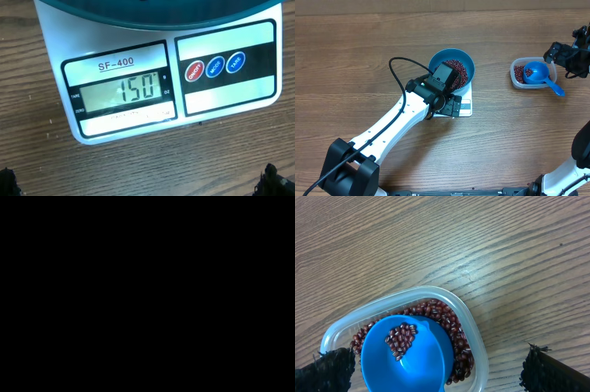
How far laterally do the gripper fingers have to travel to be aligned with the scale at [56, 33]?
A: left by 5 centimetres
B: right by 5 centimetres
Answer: A
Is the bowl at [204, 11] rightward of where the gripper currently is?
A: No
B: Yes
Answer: B
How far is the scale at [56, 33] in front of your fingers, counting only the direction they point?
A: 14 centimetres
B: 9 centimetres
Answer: B
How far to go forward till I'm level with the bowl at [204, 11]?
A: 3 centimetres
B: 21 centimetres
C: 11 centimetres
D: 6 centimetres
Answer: A
